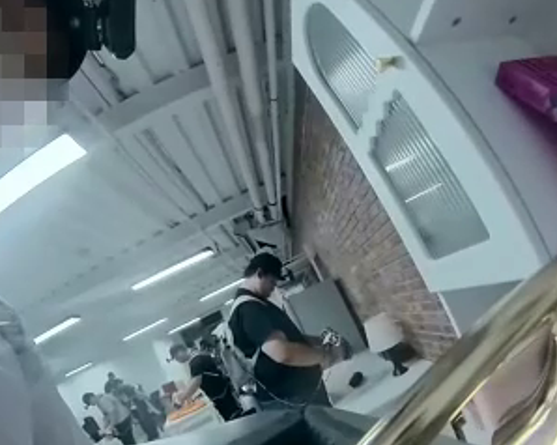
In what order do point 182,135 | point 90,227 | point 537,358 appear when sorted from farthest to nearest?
point 90,227, point 182,135, point 537,358

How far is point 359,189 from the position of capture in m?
1.412

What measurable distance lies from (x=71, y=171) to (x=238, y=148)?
1.232 m

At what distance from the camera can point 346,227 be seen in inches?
72.27

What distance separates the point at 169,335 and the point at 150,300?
1.668ft

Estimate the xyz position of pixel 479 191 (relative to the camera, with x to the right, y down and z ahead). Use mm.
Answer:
(238, -45, 293)

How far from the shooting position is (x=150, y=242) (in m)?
3.229

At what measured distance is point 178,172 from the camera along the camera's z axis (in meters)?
2.511

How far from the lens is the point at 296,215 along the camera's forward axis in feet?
10.465

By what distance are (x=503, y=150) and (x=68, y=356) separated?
4707mm

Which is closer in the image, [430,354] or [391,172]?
[391,172]

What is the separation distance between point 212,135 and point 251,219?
1.313m

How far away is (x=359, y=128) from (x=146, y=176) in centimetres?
220.6

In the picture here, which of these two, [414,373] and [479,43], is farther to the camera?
[414,373]

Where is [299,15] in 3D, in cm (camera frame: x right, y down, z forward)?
(3.6, -43.4, 54.0)

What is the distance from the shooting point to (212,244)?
3351 millimetres

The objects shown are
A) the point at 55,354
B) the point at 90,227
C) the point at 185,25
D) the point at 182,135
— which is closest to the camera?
the point at 185,25

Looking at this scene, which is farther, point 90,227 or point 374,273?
point 90,227

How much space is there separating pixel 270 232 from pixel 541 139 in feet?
10.303

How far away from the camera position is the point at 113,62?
1400 mm

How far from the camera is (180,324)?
10.786ft

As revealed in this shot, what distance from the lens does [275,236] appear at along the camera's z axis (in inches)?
132.74

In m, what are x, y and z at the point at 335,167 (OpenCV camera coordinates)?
(0.322, -0.322, 1.606)
